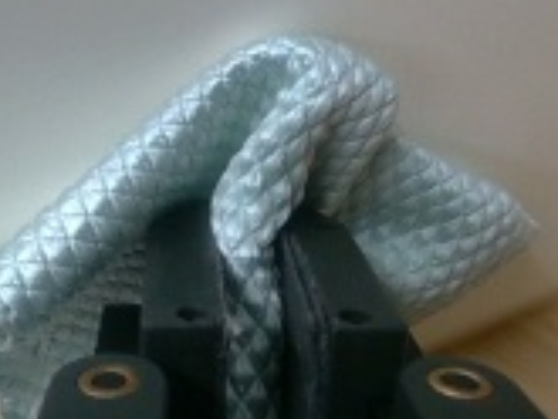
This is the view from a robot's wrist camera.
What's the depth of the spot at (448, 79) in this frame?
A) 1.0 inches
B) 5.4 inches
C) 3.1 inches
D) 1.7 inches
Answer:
B) 5.4 inches
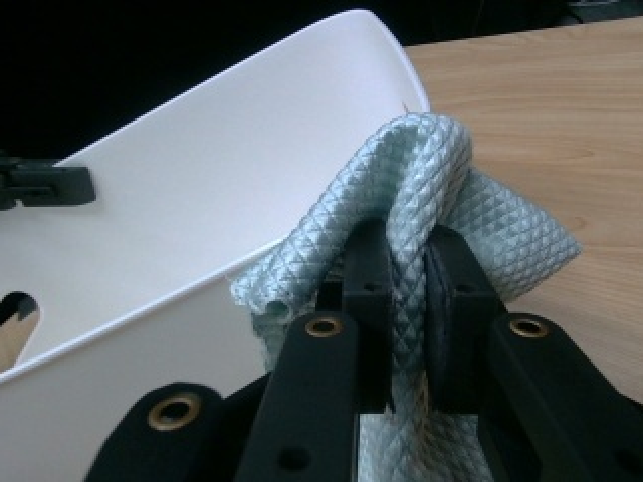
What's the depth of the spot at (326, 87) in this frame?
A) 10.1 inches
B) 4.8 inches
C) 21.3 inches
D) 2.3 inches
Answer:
A) 10.1 inches
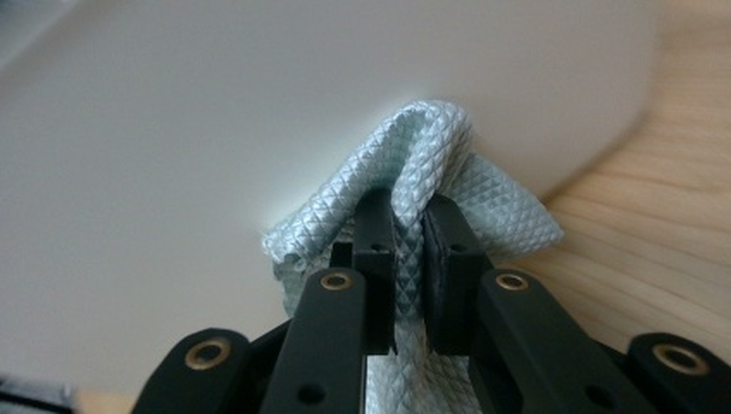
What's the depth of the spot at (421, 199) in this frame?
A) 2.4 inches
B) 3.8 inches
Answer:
B) 3.8 inches
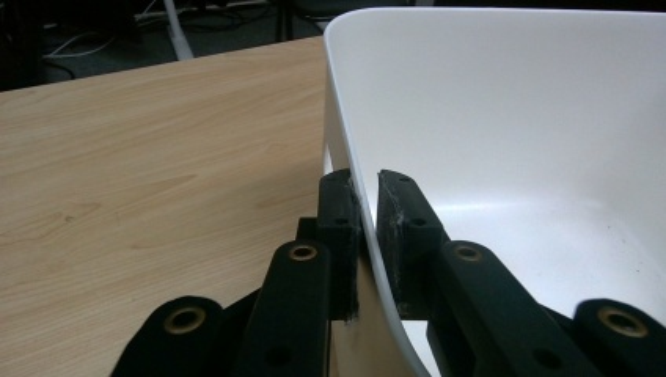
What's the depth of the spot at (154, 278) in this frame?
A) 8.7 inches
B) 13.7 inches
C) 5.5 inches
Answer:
A) 8.7 inches
